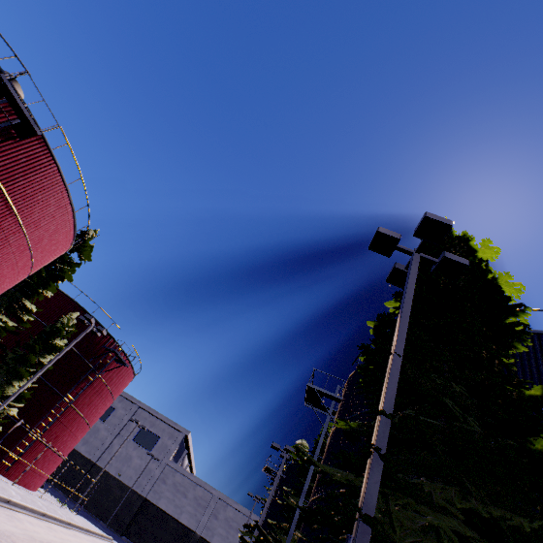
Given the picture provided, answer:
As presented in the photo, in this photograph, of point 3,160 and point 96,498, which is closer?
point 3,160

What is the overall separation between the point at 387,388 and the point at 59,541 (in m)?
21.3

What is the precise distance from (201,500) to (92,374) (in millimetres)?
33414

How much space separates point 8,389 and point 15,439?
6267 millimetres

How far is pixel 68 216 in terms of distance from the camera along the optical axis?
19071 mm

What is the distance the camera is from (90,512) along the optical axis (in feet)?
151

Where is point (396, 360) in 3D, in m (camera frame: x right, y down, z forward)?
(2.39, 1.70, 5.98)

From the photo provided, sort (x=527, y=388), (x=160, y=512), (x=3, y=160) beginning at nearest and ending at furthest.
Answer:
(x=527, y=388) < (x=3, y=160) < (x=160, y=512)

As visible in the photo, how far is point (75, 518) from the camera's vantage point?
30.6 meters

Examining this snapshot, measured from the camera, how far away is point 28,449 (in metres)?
24.8

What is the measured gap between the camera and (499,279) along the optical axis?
28.2ft

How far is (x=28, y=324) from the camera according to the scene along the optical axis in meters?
24.2

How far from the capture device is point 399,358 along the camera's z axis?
19.8 ft

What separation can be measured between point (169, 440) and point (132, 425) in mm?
7183

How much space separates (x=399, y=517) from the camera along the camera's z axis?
497cm

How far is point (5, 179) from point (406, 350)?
18.9 metres

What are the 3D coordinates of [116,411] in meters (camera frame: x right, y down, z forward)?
(-27.81, 25.18, 55.81)

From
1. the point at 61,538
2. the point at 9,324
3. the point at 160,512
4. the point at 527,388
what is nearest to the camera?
the point at 527,388

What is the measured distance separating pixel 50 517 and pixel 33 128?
2383 centimetres

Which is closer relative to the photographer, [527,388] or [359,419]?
[527,388]

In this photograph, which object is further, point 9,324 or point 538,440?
point 9,324

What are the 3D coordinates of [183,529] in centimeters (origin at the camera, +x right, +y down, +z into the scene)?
(-1383, 4073, 4921)

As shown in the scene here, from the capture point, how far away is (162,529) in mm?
48836
